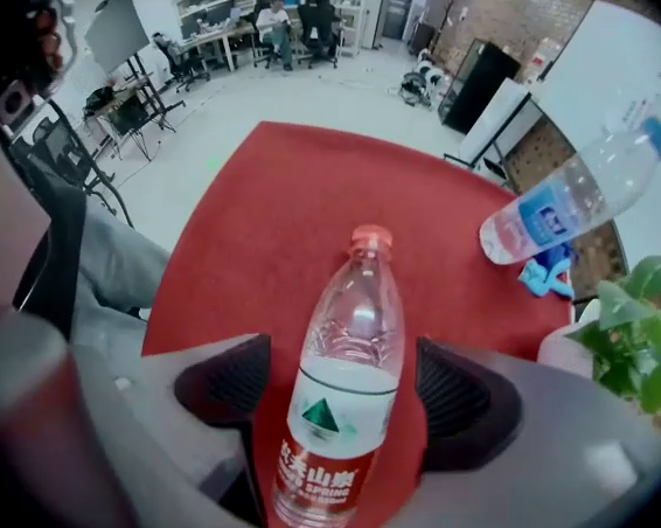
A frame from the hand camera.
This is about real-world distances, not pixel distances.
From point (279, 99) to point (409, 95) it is 161.1 centimetres.
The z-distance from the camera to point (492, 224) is 15.3 centimetres.
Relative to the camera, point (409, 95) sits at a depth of 153.5 centimetres.
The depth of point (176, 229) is 67.8 centimetres.
